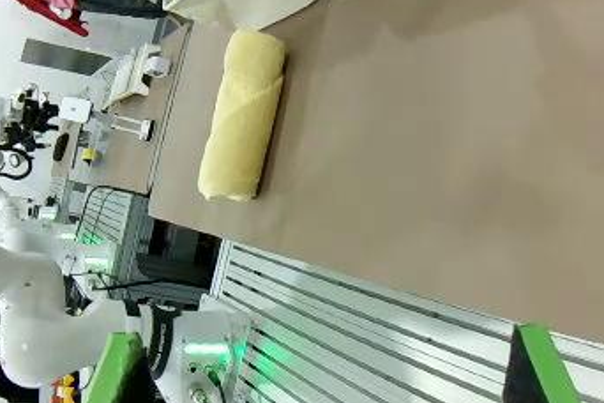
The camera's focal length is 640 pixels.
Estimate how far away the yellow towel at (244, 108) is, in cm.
80.8
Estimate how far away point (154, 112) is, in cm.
212.3
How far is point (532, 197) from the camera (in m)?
0.429
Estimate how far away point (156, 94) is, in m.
2.140
